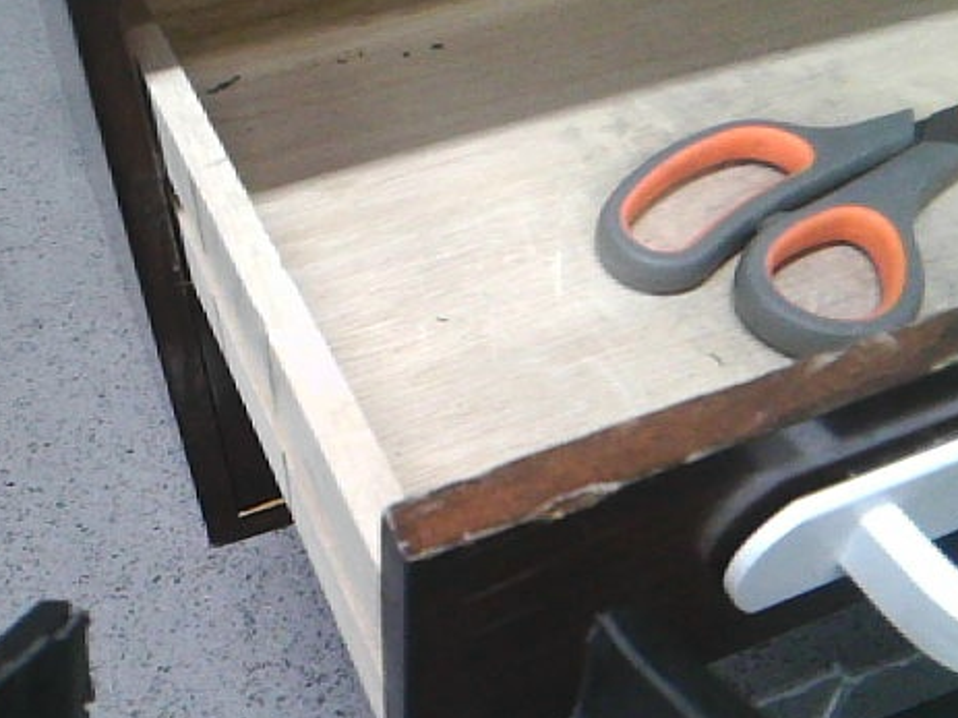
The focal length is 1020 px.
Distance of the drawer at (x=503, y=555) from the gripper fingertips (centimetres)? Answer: 3.3 cm
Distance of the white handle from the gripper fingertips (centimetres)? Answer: 9.4 cm
